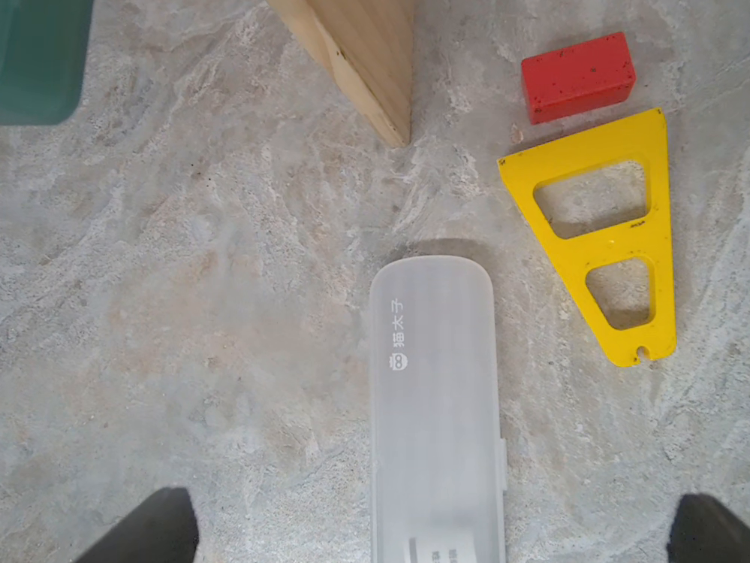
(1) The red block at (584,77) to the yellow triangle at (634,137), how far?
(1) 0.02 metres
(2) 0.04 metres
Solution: (2)
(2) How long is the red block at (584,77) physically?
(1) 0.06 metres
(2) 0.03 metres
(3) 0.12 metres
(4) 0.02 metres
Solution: (1)
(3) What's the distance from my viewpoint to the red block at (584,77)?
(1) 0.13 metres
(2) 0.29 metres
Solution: (2)
